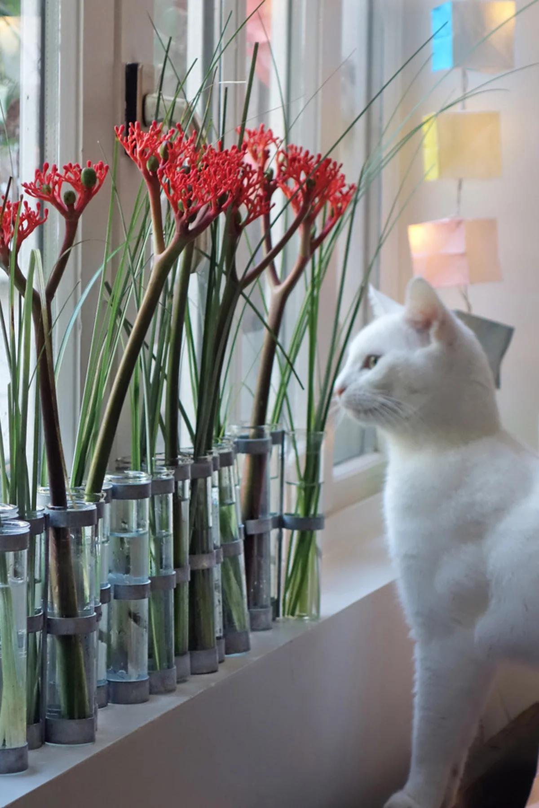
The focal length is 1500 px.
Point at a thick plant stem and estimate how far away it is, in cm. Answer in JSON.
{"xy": [56, 498], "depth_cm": 105.9}
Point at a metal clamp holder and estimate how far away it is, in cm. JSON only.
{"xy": [72, 515], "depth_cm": 105.2}
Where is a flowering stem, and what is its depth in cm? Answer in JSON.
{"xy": [130, 363], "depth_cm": 108.2}
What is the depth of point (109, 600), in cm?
112.1
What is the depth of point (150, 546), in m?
1.166
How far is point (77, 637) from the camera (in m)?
1.062
